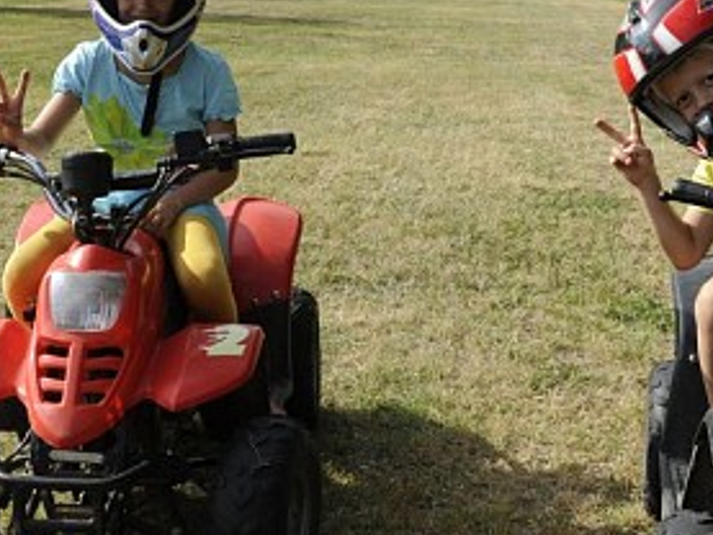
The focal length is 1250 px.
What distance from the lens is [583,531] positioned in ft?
13.1

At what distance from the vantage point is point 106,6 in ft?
12.7

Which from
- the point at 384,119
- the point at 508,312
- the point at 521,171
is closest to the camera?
the point at 508,312

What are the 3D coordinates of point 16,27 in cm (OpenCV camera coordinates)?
(-585, -417, 2197)

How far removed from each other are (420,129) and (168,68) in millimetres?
8098

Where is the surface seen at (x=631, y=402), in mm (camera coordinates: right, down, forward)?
(1124, 549, 5068)

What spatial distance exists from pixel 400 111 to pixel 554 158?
303cm

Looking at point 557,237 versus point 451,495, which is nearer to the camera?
point 451,495

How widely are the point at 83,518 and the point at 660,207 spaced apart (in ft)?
5.58

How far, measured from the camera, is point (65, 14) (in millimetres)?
25737

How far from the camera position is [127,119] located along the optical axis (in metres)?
4.15

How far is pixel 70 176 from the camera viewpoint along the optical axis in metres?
3.32

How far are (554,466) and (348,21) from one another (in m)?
25.1

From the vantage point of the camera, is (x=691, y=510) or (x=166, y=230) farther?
(x=166, y=230)

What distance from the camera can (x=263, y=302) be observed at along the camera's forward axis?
4028mm

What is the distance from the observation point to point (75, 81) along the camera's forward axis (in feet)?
13.7

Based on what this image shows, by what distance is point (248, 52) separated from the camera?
64.7ft

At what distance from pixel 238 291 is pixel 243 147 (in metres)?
0.62

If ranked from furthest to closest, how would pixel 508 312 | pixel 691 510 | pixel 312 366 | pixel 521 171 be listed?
pixel 521 171 > pixel 508 312 > pixel 312 366 > pixel 691 510

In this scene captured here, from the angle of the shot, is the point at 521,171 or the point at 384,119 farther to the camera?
the point at 384,119

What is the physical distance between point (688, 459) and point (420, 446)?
1.21m

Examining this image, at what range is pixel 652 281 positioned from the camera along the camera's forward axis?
6.80 metres

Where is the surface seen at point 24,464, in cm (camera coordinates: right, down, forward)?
(-92, 55, 358)
